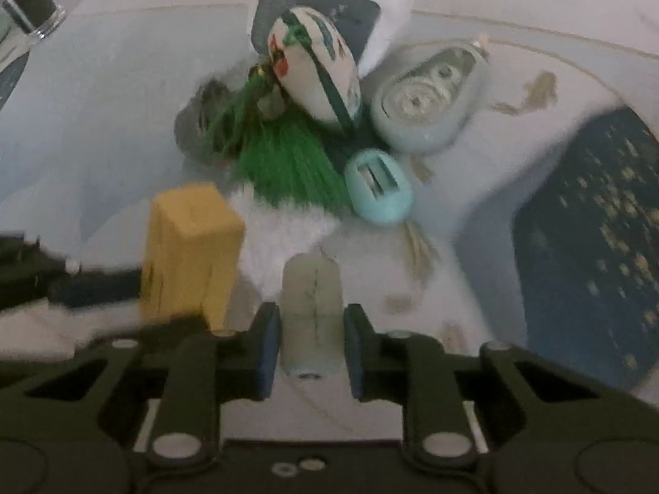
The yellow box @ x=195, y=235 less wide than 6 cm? yes
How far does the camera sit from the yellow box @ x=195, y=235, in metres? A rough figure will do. ~0.17 m
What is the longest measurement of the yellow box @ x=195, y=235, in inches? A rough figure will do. ~2 in
